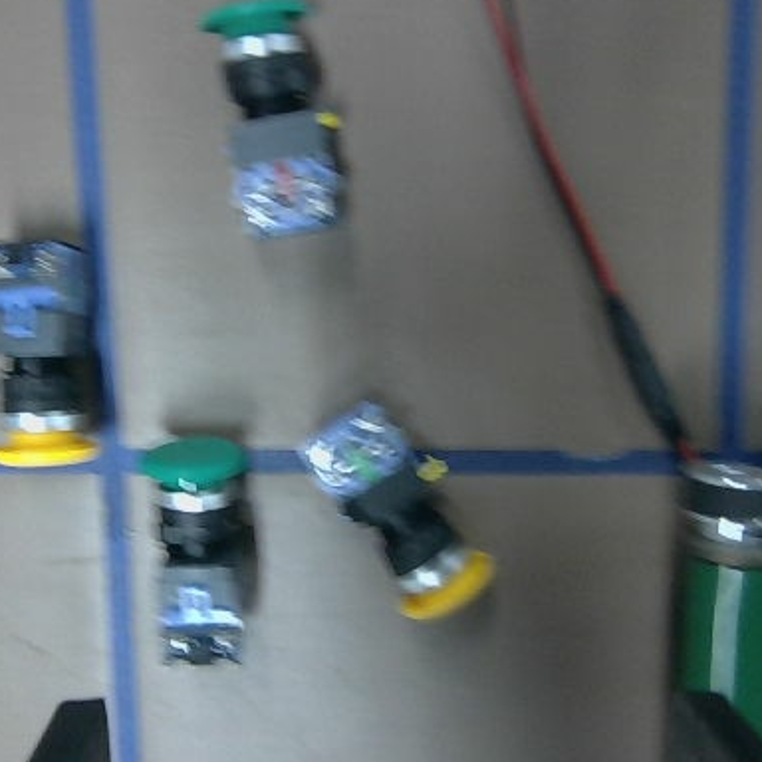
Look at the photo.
| pre-approach end effector alignment for the green-capped button at [193, 463] | 2.2in to the left / 0.4in up |
| remaining stroke from the gripper tips to the green-capped button at [193, 463] | 6.7in |
